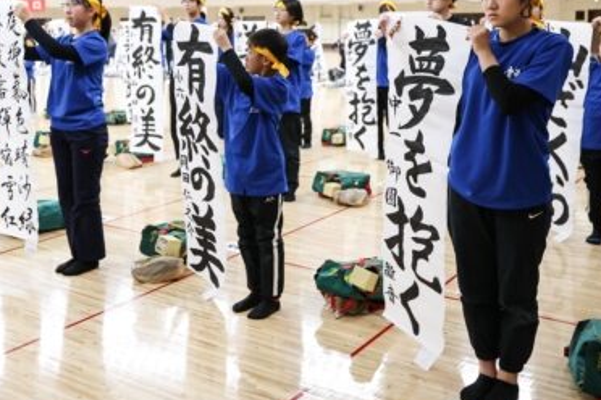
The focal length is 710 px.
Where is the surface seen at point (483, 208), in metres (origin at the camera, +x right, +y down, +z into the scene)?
(0.69, 0.03, 2.71)

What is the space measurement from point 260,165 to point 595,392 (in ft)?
5.98

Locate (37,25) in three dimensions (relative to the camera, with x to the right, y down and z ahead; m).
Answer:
(-1.59, -1.06, 4.14)

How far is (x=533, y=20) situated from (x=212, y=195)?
6.31ft

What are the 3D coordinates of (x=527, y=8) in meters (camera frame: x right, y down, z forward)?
(0.82, -0.69, 2.55)

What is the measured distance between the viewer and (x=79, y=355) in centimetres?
346

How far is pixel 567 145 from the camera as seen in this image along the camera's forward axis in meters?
5.00

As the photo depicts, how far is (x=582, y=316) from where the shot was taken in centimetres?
400

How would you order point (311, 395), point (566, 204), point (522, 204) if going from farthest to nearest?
point (566, 204)
point (311, 395)
point (522, 204)

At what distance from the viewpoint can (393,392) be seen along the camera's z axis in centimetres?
313

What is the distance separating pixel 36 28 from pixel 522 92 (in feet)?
9.65

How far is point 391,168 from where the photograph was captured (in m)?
3.19

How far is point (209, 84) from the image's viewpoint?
12.2ft

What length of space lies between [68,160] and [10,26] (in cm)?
120

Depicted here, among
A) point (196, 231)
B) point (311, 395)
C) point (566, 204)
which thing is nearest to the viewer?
point (311, 395)

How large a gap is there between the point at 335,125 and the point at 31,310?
8.52m

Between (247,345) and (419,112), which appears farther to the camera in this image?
(247,345)

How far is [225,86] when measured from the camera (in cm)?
374

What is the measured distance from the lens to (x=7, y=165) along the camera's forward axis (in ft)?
16.8

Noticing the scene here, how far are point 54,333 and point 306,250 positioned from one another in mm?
2041

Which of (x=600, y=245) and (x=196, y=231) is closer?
(x=196, y=231)

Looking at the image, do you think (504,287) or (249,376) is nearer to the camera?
(504,287)

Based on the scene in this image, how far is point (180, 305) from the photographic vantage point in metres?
4.13
